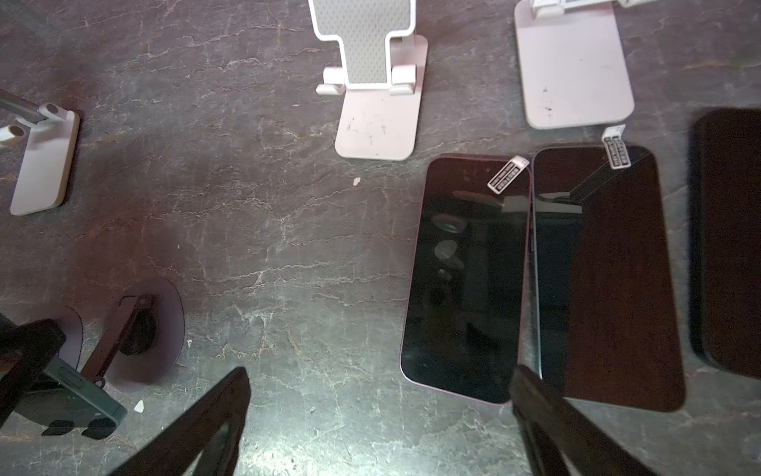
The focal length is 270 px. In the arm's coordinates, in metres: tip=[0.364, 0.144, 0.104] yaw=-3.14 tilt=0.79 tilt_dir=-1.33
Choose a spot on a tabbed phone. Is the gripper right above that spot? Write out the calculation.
Tabbed phone: at (458, 356)
Spot straight below the gripper: (407, 356)
Gap right in the picture ≈ 0.032 m
Gap up in the picture ≈ 0.002 m
Picture right, in the arm's axes = (cos(yaw), sin(yaw)) = (cos(-3.14), sin(-3.14)) = (-1.000, -0.002)
Picture up, in the arm's axes = (-sin(yaw), cos(yaw)) = (0.002, -1.000)
Move = gap right · picture right + gap up · picture up = 0.032 · (-1.000, -0.002) + 0.002 · (0.002, -1.000) = (-0.032, -0.002) m
New position = tip + move = (0.364, 0.144) + (-0.032, -0.002) = (0.332, 0.142) m
Length of the move = √((-0.032)² + (-0.002)²) = 0.032 m
Lined up (within 0.02 m)? 0.032 ≥ 0.02, so no
